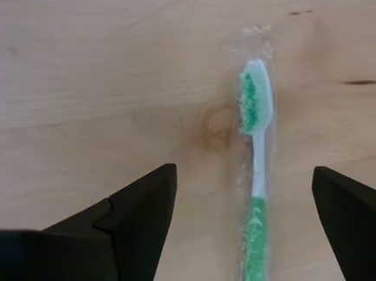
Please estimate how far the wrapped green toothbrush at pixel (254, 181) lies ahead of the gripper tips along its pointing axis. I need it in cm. 3.0 cm.
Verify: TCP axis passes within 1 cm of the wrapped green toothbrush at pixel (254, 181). No.
